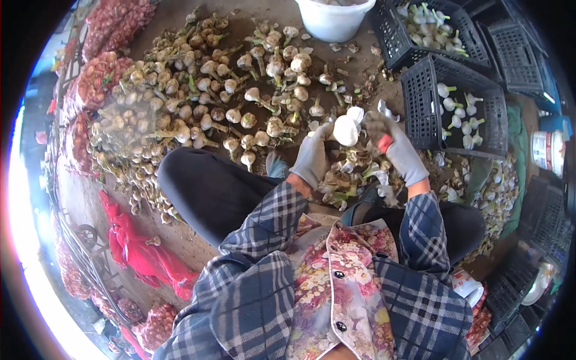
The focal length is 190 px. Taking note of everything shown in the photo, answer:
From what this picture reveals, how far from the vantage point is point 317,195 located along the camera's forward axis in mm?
681

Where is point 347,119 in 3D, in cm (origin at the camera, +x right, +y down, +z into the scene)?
(9.7, -11.9, 32.3)

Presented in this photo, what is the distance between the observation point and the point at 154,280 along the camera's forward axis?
1.038 meters

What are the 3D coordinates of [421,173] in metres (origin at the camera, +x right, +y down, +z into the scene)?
(0.238, -0.019, 0.292)

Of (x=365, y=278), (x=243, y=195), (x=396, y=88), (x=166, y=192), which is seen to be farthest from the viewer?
(x=396, y=88)

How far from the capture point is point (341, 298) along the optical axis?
185mm

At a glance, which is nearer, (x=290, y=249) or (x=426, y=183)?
(x=426, y=183)

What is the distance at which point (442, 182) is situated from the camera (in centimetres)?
61.4

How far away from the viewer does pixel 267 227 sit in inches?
12.46

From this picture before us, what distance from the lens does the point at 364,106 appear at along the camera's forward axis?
60.6 centimetres

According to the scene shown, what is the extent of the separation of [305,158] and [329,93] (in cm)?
41.5

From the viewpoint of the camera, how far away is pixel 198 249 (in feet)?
2.844

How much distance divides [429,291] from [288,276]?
188 mm

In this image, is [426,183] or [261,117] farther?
[261,117]

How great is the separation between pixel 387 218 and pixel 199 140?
734mm

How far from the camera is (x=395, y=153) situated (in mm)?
310

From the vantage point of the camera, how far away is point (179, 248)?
0.888 m

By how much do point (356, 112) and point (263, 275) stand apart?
0.983 ft

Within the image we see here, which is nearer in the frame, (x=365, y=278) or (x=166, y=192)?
(x=365, y=278)

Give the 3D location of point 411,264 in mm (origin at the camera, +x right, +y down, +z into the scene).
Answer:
(228, 158, 288)

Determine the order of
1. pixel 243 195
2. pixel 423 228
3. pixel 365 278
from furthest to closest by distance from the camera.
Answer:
pixel 243 195 > pixel 423 228 > pixel 365 278

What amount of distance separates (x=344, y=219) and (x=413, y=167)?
0.351 metres

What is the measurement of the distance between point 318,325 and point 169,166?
351 mm
